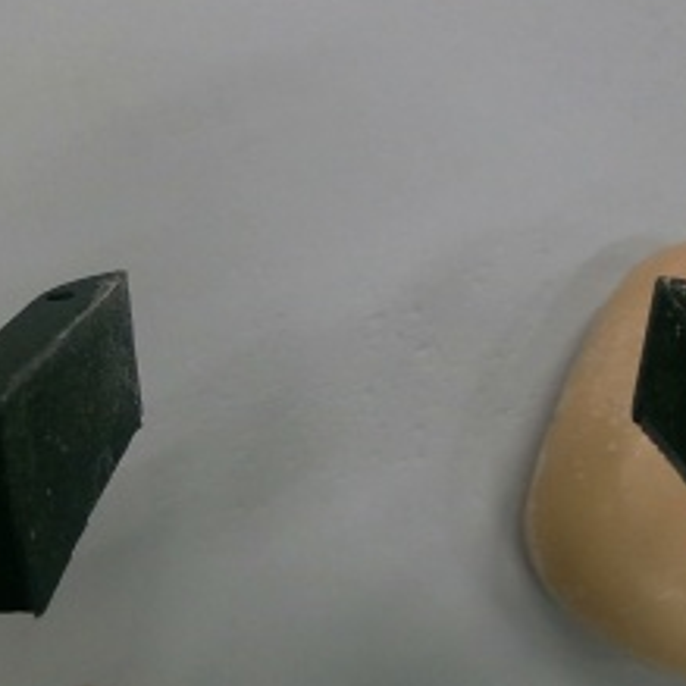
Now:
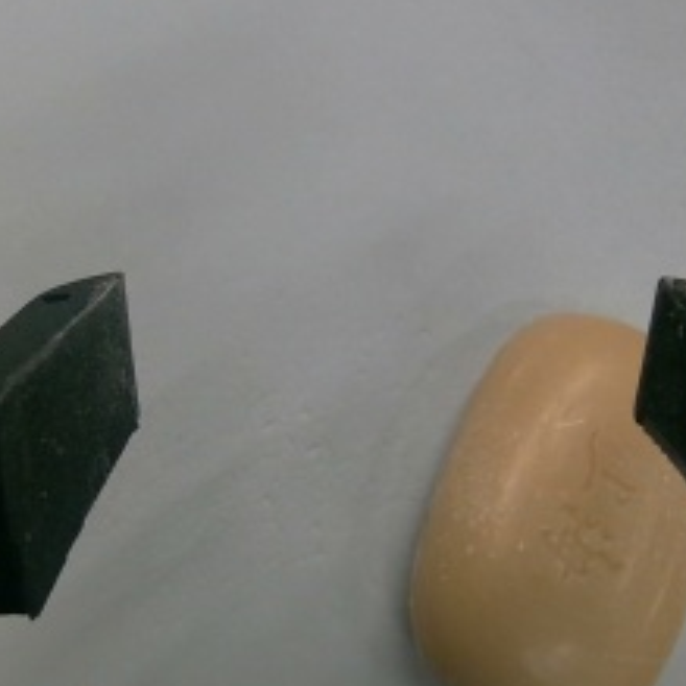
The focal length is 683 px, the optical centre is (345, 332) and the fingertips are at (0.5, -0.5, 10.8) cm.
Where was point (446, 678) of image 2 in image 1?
[566, 589]
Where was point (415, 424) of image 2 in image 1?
[530, 339]
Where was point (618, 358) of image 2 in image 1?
out of view
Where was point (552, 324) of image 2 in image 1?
[685, 253]
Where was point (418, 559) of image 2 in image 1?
[540, 463]
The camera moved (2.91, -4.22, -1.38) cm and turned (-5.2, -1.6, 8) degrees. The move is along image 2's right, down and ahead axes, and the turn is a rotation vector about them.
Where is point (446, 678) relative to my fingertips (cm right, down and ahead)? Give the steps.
In image 1: (566, 589)
Lens distortion: small
Corrected for the turn = (566, 589) rotated by (5.2, 1.6, -8) degrees = (610, 489)
Shift in y = 489 - 678 = -189 px
Pixels from centre = 489 - 332 = 157 px
Depth = (focal length * move down - pixels from centre * move ahead) / shift = (683 * (-4.22) - 157 * (-1.38)) / (-189) = (-2882.26 - (-216.66)) / (-189) = -2665.6 / (-189) = 14.1 cm
Right of the camera = (x - centre x) * depth / focal length = (446 - 345) * 14.1 / 683 = 2.1 cm
Down from the camera = (y - centre y) * depth / focal length = (678 - 332) * 14.1 / 683 = 7.1 cm
Offset = (right, down, depth) - fingertips = (2.1, 7.1, 14.1) - (0.5, -0.5, 10.8) = (1.6, 7.6, 3.3) cm
Would closing now pinch that exact spot? no
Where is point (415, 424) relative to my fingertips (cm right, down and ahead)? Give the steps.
In image 1: (530, 339)
Lens distortion: small
Corrected for the turn = (530, 339) rotated by (5.2, 1.6, -8) degrees = (546, 249)
Shift in y = 249 - 424 = -175 px
Pixels from centre = 249 - 332 = -83 px
Depth = (focal length * move down - pixels from centre * move ahead) / shift = (683 * (-4.22) - (-83) * (-1.38)) / (-175) = (-2882.26 - 114.54) / (-175) = -2996.8 / (-175) = 17.1 cm
Right of the camera = (x - centre x) * depth / focal length = (415 - 345) * 17.1 / 683 = 1.8 cm
Down from the camera = (y - centre y) * depth / focal length = (424 - 332) * 17.1 / 683 = 2.3 cm
Offset = (right, down, depth) - fingertips = (1.8, 2.3, 17.1) - (0.5, -0.5, 10.8) = (1.3, 2.8, 6.3) cm
Would closing now pinch that exact spot? no
